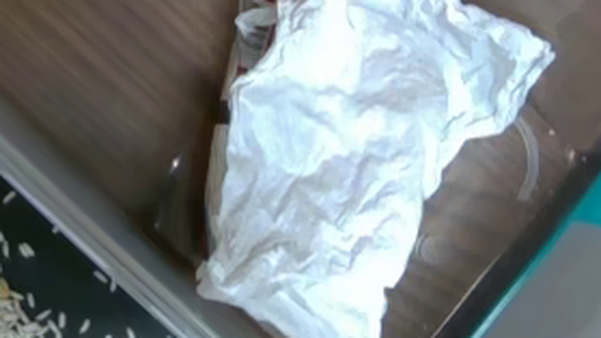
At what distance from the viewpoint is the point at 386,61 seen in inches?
11.21

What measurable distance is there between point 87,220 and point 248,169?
0.067 meters

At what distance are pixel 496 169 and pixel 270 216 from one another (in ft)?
0.458

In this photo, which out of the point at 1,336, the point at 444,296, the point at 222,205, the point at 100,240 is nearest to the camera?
the point at 100,240

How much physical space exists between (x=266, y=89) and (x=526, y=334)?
0.143 m

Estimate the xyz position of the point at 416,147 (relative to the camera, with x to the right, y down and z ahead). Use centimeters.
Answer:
(4.2, -0.8, 26.8)

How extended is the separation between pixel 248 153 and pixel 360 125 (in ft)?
0.153

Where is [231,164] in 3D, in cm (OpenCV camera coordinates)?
(-2.5, -0.2, 24.4)

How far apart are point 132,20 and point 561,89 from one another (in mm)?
190

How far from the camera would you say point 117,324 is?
0.290 m

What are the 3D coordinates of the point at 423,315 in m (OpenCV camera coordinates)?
(0.054, 0.065, 0.332)

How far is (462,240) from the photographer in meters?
0.337

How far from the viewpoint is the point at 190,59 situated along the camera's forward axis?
30.0 centimetres

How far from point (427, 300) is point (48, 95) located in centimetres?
19.2

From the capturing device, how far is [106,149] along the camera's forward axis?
0.291 metres

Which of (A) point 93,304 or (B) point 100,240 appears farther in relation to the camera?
(A) point 93,304

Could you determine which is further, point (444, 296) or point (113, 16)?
point (444, 296)

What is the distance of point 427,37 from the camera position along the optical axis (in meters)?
0.300

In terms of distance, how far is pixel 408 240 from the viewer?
10.26 inches

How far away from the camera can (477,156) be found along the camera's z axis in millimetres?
338

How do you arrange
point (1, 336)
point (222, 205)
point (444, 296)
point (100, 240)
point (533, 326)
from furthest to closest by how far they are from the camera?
point (444, 296) > point (533, 326) > point (1, 336) > point (222, 205) > point (100, 240)

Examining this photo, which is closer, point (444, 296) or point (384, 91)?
point (384, 91)

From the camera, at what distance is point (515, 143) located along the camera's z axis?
343 millimetres
